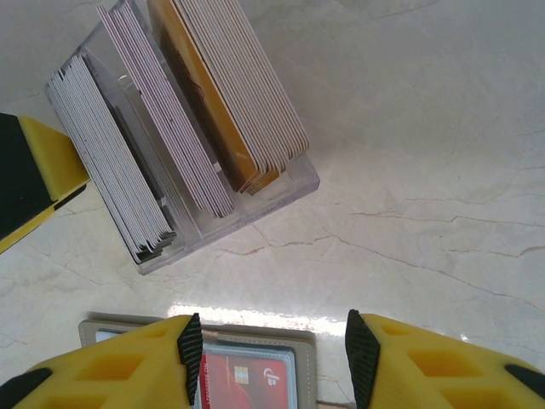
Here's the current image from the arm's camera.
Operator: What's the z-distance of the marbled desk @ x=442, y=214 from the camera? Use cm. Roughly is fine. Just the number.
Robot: 17
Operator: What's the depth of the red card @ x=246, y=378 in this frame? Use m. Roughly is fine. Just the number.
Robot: 0.20
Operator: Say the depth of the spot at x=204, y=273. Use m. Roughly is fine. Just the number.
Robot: 0.20
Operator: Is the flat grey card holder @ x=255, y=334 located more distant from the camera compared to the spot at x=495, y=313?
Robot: Yes
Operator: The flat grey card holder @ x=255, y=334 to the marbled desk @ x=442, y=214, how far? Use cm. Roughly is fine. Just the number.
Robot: 13
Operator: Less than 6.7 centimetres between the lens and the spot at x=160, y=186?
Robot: No
